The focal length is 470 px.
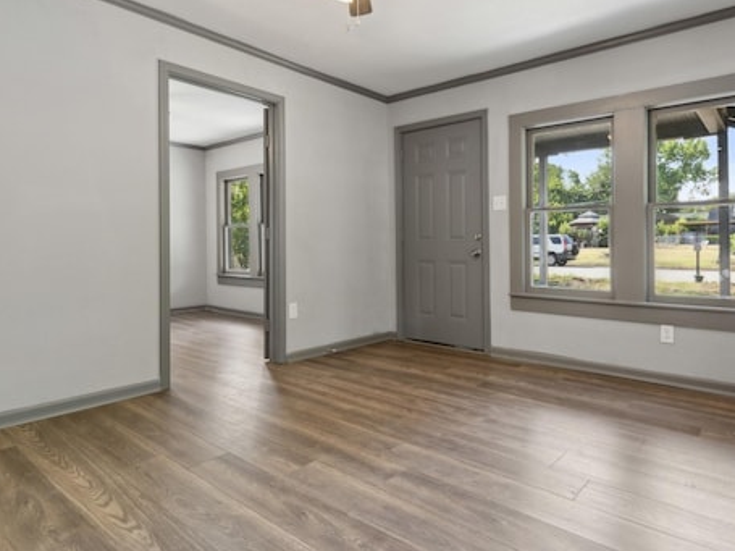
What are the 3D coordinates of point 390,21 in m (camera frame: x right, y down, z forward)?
(0.16, -1.77, 3.16)

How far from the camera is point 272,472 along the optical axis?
2.13 m

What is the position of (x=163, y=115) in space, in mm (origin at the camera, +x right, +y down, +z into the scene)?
(-1359, -1089, 3241)

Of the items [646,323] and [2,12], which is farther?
[646,323]

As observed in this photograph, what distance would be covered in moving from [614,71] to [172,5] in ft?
10.3

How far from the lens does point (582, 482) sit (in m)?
1.91

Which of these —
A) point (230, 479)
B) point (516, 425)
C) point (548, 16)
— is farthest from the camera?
point (548, 16)

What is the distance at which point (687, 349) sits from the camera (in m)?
3.06

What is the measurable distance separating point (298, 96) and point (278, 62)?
31cm

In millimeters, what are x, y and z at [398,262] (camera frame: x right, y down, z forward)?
(338, -145, 4877)

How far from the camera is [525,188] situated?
389 cm

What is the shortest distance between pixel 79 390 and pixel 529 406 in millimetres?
2690

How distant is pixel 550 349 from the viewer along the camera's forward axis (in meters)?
3.75

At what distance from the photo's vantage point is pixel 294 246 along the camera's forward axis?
162 inches

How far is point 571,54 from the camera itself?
3453 millimetres

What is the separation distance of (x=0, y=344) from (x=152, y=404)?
0.84 meters

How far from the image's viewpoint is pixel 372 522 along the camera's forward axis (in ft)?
5.65

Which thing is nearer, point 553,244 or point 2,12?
point 2,12

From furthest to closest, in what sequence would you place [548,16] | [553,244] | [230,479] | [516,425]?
[553,244]
[548,16]
[516,425]
[230,479]

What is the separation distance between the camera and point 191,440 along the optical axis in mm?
2509

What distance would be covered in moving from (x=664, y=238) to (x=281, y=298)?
303 centimetres

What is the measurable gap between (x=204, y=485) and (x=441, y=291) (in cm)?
295
